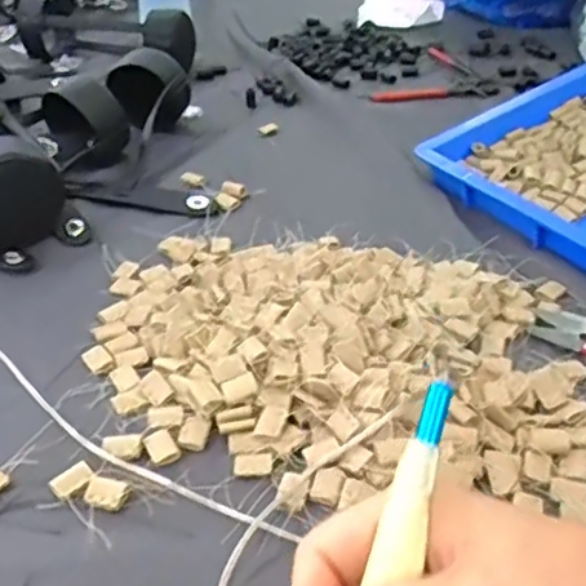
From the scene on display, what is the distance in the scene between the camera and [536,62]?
87.1cm

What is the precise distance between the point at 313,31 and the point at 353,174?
37.4 cm

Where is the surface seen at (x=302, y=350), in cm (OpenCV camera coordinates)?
(0.6, 3.3, 43.9)

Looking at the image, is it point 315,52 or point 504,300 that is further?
point 315,52

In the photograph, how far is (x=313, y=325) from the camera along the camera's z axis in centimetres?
45.6

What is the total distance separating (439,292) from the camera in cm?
48.7

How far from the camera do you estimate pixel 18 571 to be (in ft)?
1.143

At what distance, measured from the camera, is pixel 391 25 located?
0.973 meters

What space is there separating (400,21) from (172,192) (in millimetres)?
508

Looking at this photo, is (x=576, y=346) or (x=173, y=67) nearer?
(x=576, y=346)

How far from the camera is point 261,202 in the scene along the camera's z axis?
2.046ft

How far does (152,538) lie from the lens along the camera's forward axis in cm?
36.7

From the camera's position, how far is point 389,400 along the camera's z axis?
1.342ft

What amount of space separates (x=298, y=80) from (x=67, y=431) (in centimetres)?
51.6

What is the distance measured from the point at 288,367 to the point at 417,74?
53.5 cm

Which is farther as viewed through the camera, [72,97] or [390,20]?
[390,20]

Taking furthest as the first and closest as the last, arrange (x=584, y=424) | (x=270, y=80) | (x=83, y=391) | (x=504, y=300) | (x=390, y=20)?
(x=390, y=20)
(x=270, y=80)
(x=504, y=300)
(x=83, y=391)
(x=584, y=424)

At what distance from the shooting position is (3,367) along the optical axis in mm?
463

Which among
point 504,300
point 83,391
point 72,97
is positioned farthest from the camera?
point 72,97

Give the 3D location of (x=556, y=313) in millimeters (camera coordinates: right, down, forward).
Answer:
(173, 13, 484)

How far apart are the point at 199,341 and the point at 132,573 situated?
0.148m

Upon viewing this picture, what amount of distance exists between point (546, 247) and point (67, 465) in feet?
1.204

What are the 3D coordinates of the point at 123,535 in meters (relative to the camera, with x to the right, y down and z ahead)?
(-0.081, 0.116, 0.367)
